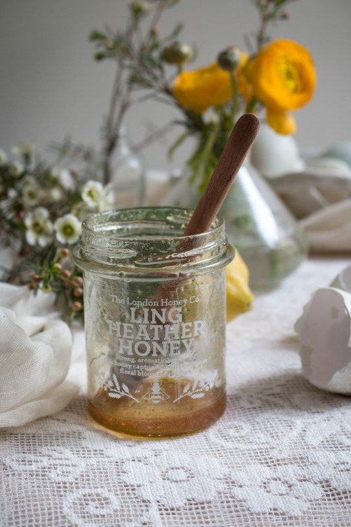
Q1. What width must the gripper clear to close on the glass honey jar located at (155, 319), in centimeters? Return JSON.
A1. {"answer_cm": 6.5}

Q2. What width must the gripper clear to close on the yellow ranunculus flower located at (282, 82), in centimeters? Return JSON.
A2. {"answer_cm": 4.2}

Q3. Give me the longest visible dimension of the yellow ranunculus flower located at (282, 82). I need it in centimeters. Return JSON.
A3. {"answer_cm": 5.9}

